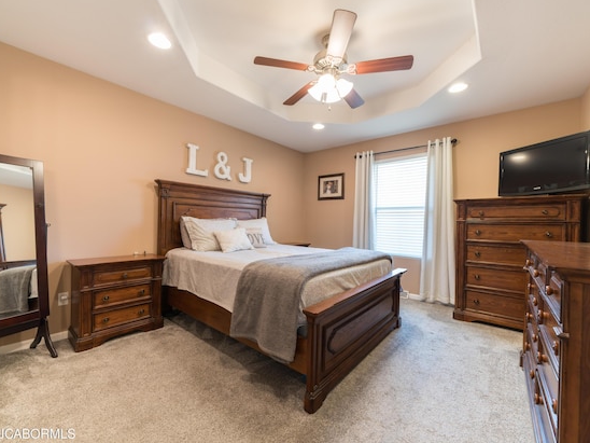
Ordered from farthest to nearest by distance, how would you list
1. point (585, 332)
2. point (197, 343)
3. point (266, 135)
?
point (266, 135)
point (197, 343)
point (585, 332)

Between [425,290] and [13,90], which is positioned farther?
[425,290]

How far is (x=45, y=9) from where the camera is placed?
1830 mm

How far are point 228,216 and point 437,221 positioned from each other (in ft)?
9.54

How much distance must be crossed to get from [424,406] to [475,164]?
9.88 ft

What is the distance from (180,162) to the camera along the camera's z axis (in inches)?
130

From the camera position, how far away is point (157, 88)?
284 cm

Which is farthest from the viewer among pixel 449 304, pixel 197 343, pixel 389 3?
pixel 449 304

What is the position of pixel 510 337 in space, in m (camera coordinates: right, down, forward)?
(2.10, 1.13, 2.49)

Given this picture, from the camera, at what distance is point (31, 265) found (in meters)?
2.12

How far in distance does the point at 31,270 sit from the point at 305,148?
3.96m

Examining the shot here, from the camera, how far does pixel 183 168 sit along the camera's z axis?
3.34m

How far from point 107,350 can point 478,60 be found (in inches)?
156

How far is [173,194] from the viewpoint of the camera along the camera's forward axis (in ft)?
10.4

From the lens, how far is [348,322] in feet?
6.24

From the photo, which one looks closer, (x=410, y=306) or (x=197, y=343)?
(x=197, y=343)

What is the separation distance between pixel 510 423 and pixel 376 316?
1.05 m

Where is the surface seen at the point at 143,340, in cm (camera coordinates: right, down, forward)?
(-140, 110, 244)

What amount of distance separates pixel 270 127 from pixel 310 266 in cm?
269

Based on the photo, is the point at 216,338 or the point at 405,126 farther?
the point at 405,126

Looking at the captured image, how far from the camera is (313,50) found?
2486 millimetres

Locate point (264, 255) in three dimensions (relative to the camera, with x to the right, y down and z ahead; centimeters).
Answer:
(-30, 34, 257)

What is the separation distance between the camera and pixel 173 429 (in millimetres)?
1408
